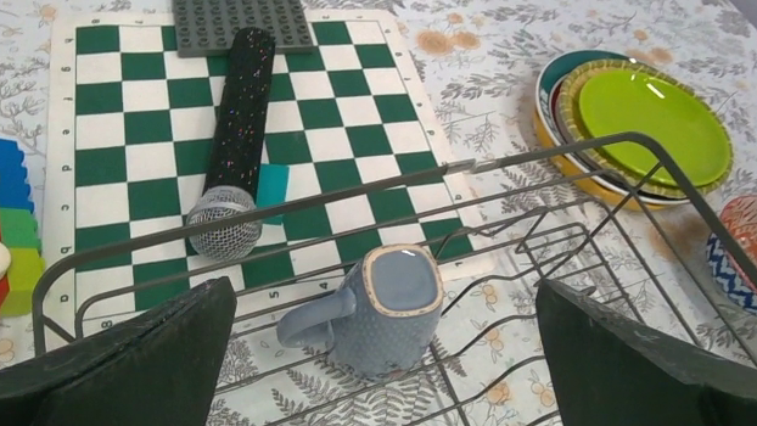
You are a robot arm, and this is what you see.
Q1. The dish rack located at (x=559, y=234) is where the small blue-grey cup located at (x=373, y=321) has to end up. Which way does it move, left or right?
A1. right

Q2. The dish rack located at (x=559, y=234) doesn't move. Which direction in the frame, up or down, does the small blue-grey cup have to travel to reach it?
A2. up

